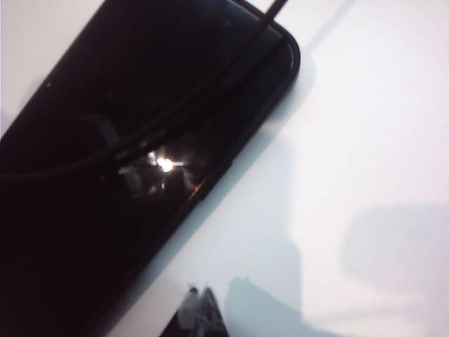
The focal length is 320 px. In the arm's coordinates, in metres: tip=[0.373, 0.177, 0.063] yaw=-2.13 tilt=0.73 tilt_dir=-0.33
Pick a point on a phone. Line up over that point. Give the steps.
Phone: at (83, 227)
Where the gripper would land: (221, 275)
Error right in the picture ~ -0.052 m
Error up in the picture ~ 0.017 m
Picture right, in the arm's axes = (cos(yaw), sin(yaw)) = (cos(-2.13), sin(-2.13)) = (-0.531, -0.848)
Picture up, in the arm's axes = (-sin(yaw), cos(yaw)) = (0.848, -0.531)
Move = error right * picture right + error up * picture up = -0.052 * (-0.531, -0.848) + 0.017 * (0.848, -0.531) = (0.042, 0.035) m
New position = tip + move = (0.373, 0.177) + (0.042, 0.035) = (0.415, 0.212) m
Length of the move = sqrt(0.042**2 + 0.035**2) = 0.055 m
Lined up before the move (within 0.02 m)? 0.055 >= 0.02, so no
